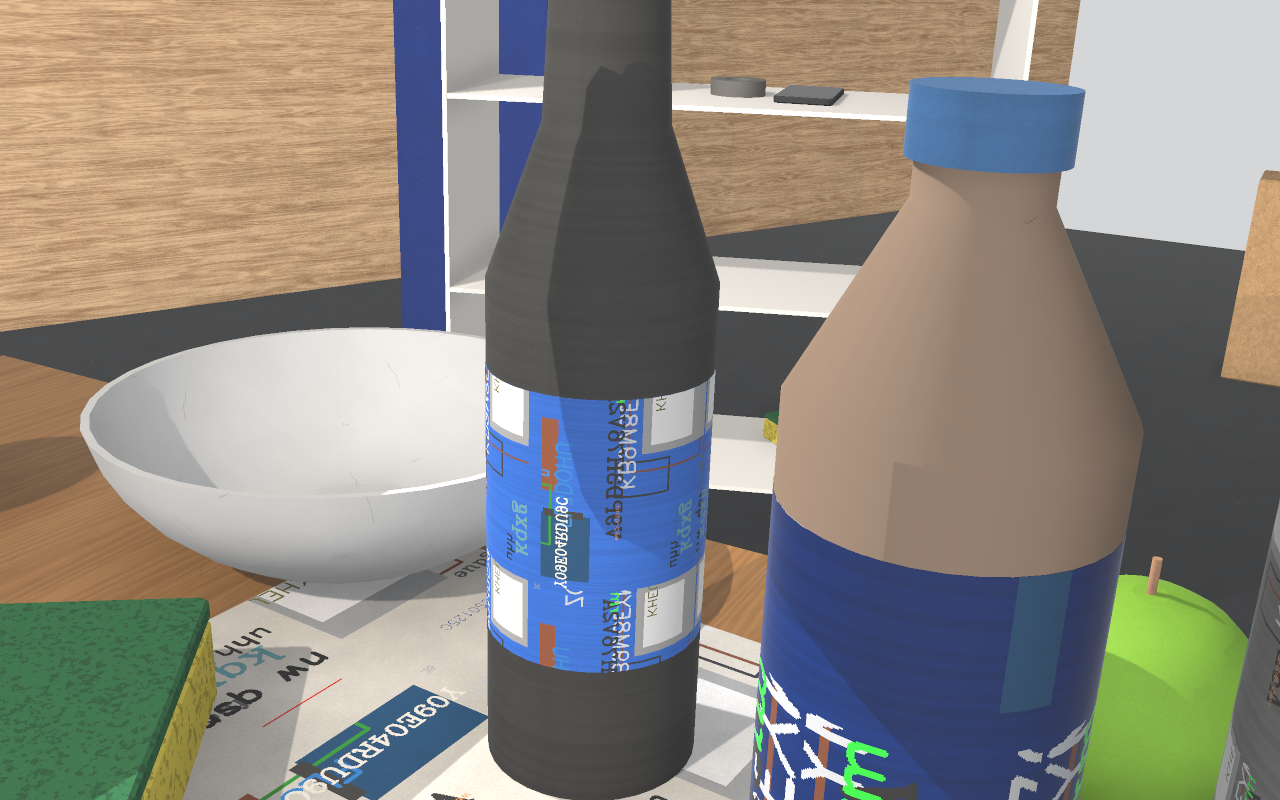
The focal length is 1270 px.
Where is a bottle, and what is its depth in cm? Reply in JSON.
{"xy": [950, 484], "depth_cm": 21.4}
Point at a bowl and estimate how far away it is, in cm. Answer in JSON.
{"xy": [305, 444], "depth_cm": 53.9}
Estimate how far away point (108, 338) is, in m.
2.89
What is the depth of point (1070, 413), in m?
0.22
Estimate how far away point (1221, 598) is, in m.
1.88
